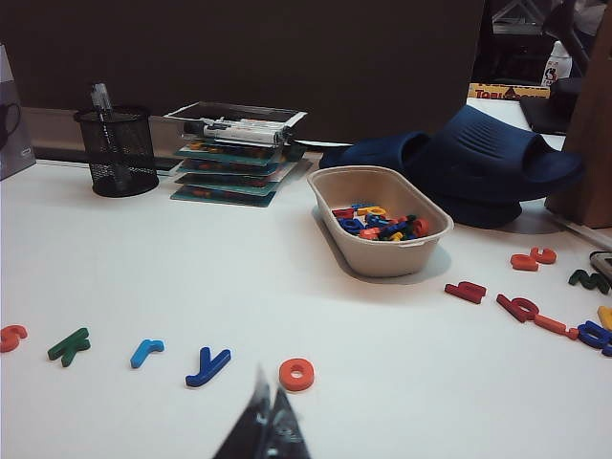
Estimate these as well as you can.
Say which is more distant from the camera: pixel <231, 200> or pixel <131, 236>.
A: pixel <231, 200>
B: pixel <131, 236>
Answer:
A
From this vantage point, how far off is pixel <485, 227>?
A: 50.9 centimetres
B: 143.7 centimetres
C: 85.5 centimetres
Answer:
A
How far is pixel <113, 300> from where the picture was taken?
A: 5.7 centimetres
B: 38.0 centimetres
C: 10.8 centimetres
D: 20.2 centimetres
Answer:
B
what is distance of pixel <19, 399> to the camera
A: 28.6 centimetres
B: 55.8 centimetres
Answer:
A
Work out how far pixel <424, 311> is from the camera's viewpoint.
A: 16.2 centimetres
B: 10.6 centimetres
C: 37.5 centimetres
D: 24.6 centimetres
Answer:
C
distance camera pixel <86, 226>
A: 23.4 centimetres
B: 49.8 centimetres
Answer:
B
